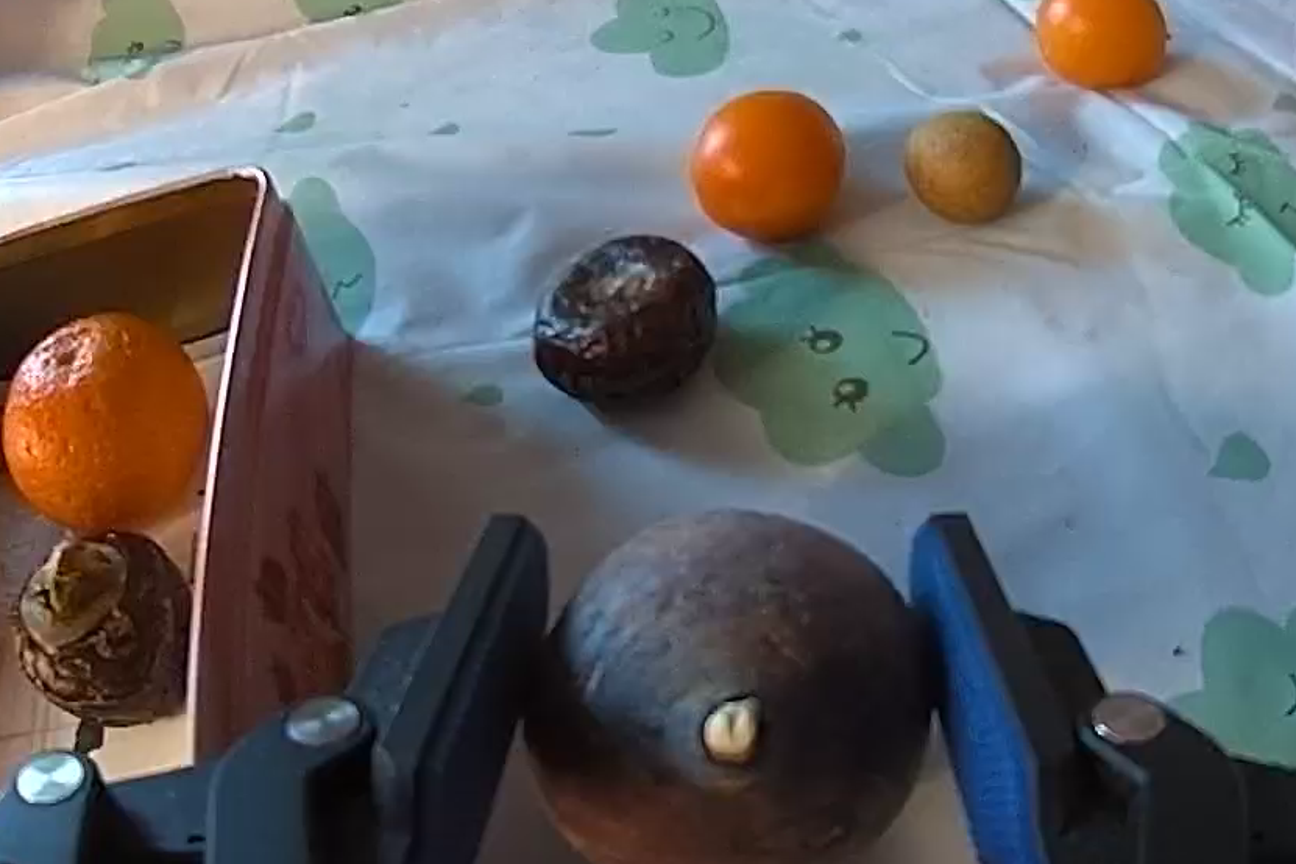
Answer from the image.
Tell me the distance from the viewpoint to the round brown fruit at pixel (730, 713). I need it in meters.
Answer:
The round brown fruit at pixel (730, 713) sits about 0.085 meters away.
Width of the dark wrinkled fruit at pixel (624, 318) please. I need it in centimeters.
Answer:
It's about 3.7 centimeters across.
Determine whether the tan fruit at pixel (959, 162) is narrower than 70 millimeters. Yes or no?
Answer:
Yes.
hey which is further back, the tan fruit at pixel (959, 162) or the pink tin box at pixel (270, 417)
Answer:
I think the tan fruit.
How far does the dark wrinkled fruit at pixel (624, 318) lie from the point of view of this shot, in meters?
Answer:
Maybe 0.174 meters.
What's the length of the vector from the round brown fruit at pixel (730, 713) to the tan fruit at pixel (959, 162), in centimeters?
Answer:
That's roughly 15.3 centimeters.
